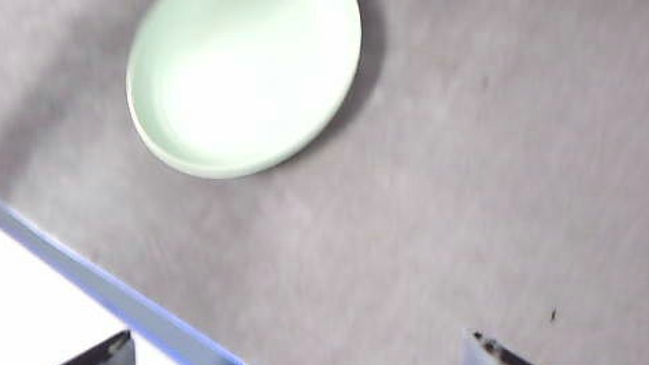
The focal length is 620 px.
In the gripper's camera frame, the direction toward the green plate at (247, 48) is up.
Projected onto the approach axis, the distance from the fingertips to the green plate at (247, 48) comes to 16 inches.
The side-to-side move that centers the gripper on the green plate at (247, 48) is 2 inches to the left.
